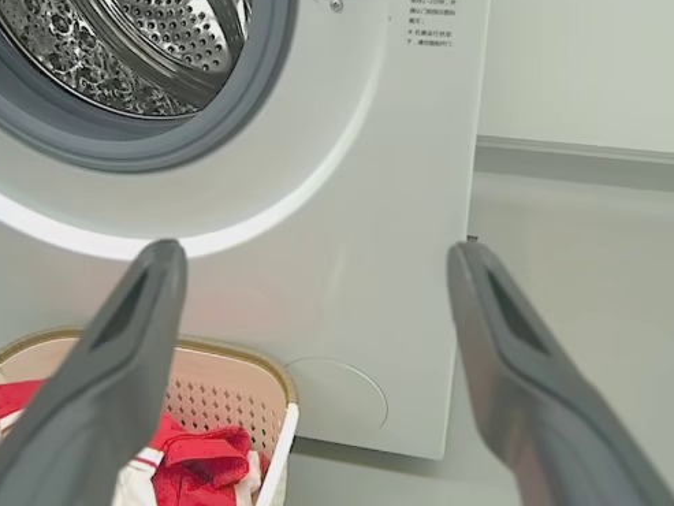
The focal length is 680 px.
Work out how far the point at <520, 99> is from the point at <129, 152>.
A. 637mm B. 337mm C. 94mm D. 178mm
A
Where along the depth axis is the point at <520, 99>, counting from the camera?
A. 1429mm B. 2169mm C. 941mm D. 3295mm
C
Of the point at <395, 442> and the point at <384, 168>, which one is farther from the camera?
A. the point at <395, 442> B. the point at <384, 168>
A
How far does the camera sit from the point at <645, 322>?
A. 375mm B. 755mm
B
depth of the point at <129, 152>
A. 835mm B. 258mm C. 1502mm D. 464mm
D
Based on this photo, what's the distance between the point at <219, 170> and the point at <395, 442>?
A. 264mm B. 463mm C. 814mm D. 150mm
A
